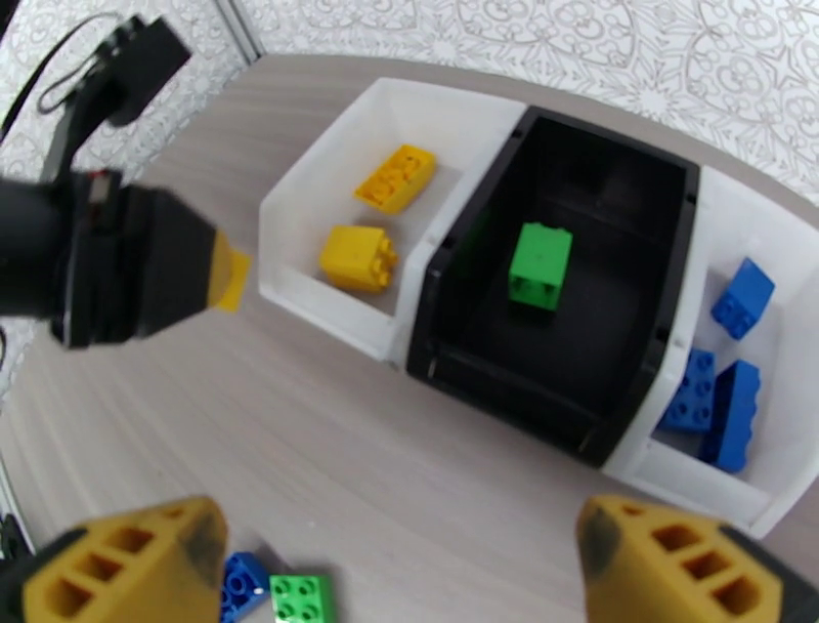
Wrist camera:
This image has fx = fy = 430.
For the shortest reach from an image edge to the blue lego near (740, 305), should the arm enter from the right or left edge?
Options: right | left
right
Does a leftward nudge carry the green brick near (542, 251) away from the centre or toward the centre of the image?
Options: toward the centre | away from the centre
toward the centre
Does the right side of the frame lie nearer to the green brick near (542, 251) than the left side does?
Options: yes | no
yes
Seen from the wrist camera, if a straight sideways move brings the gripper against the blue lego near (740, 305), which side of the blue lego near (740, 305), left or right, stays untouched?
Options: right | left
right
